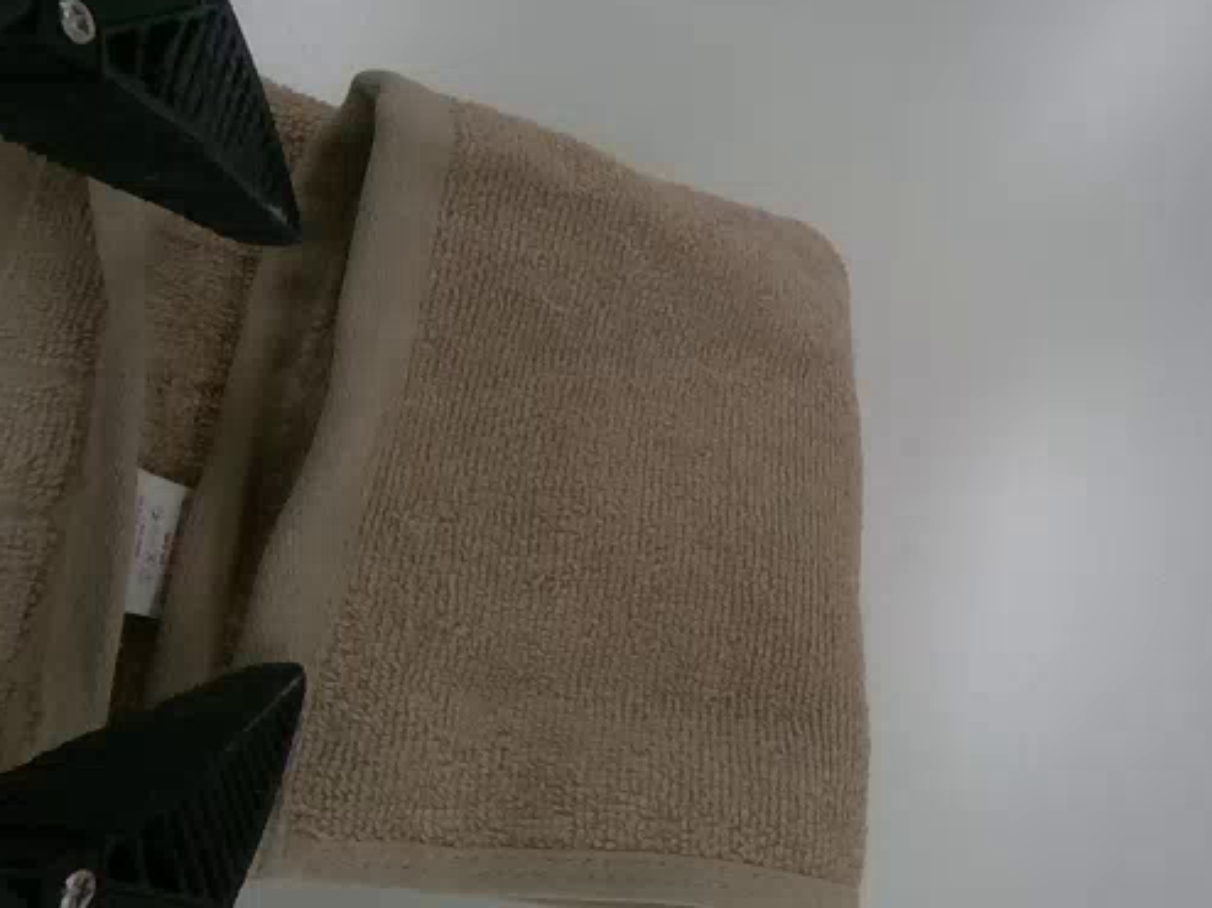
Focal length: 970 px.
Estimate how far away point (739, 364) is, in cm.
24.4
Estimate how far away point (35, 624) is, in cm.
18.4
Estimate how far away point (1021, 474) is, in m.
0.340
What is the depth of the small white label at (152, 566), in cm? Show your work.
True size ≈ 2.9 cm
Edges: (147, 617), (162, 478)
Size in pixels = √((162 − 147)² + (617 − 478)²) = 140 px
Depth = focal length × true size / size in pixels = 970 × 2.9 / 140 = 20.1 cm
